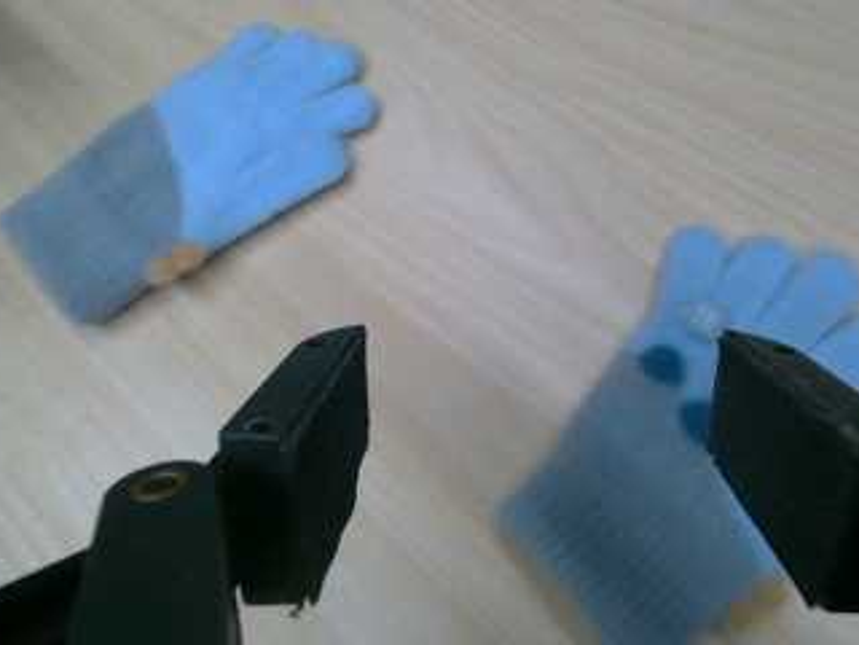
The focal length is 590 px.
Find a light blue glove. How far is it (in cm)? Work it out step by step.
Position in the image: (221, 154)
Endpoints: (43, 283), (356, 56)
Size in pixels = √((356 - 43)² + (283 - 56)²) = 387 px
Actual size ≈ 13.6 cm
Distance from the camera = focal length × actual size / size in pixels = 590 × 13.6 / 387 = 20.7 cm
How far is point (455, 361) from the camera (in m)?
0.186
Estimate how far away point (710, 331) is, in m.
0.174
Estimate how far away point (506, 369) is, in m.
0.184
